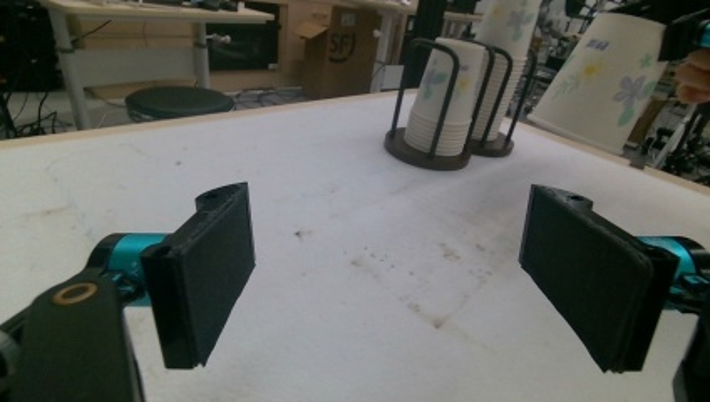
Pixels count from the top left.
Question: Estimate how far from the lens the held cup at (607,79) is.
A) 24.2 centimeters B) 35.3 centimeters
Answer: A

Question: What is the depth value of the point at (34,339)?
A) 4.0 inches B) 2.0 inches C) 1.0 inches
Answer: B

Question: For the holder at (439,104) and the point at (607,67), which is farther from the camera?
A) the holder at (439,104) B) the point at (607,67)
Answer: A

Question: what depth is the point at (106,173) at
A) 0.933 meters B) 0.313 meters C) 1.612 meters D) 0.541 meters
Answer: B

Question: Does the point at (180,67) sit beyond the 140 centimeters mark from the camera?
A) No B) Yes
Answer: B

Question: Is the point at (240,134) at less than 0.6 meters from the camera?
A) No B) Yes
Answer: B

